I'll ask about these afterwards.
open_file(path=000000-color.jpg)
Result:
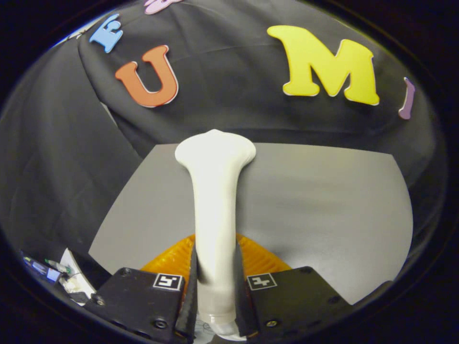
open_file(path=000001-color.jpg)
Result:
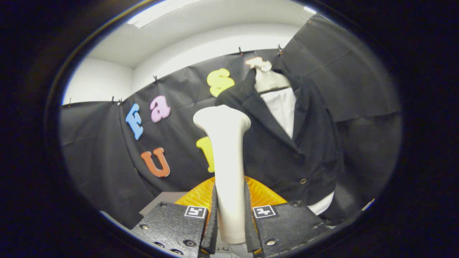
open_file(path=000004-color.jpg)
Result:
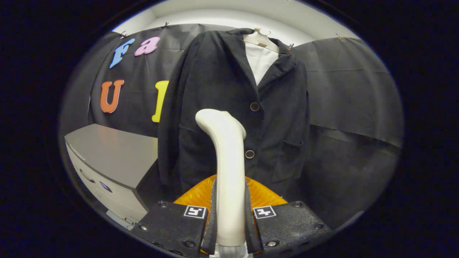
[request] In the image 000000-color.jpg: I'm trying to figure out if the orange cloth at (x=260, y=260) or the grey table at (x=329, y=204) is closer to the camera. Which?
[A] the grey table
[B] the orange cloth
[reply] B
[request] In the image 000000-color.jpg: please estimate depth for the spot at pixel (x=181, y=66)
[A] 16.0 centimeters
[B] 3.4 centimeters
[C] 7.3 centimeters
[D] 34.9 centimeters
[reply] D
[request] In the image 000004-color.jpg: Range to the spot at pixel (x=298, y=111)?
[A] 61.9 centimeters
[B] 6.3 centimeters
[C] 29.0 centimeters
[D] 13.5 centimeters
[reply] C
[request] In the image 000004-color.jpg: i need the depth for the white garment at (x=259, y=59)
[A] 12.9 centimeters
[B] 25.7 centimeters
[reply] B
